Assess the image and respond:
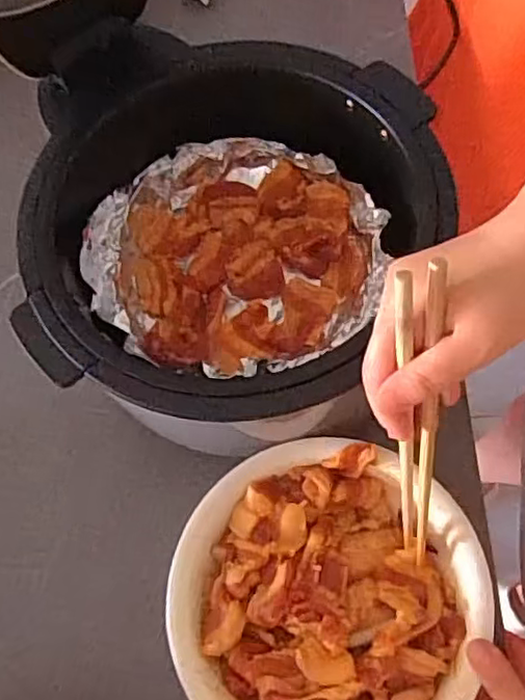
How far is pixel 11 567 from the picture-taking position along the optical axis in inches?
20.41

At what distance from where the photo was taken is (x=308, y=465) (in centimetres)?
44.8

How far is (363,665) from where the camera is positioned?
0.394 metres

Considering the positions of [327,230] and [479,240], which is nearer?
[479,240]

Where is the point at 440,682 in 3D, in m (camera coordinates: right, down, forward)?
(0.111, 0.206, 0.391)

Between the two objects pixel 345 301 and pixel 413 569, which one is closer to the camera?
pixel 413 569

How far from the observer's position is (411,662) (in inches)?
15.36

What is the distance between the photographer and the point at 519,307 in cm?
29.2

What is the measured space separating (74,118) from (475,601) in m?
0.438

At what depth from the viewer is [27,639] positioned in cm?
49.5

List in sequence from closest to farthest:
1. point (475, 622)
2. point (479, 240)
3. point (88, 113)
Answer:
point (479, 240) → point (475, 622) → point (88, 113)

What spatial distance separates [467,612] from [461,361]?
7.59 inches

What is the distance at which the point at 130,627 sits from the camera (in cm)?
51.4

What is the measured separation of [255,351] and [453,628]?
0.234 meters

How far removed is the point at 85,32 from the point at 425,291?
32.6 centimetres

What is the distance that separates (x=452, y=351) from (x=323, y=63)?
275 mm

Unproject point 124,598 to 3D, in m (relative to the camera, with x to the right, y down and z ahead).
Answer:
(-0.108, 0.200, 0.526)

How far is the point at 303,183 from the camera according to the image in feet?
1.750

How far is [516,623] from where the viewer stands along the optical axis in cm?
105.8

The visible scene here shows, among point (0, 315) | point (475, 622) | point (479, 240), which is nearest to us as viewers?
point (479, 240)

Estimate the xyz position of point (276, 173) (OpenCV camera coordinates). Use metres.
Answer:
(0.014, -0.145, 0.536)

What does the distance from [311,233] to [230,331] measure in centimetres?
10.6

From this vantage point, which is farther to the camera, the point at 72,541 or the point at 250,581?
the point at 72,541
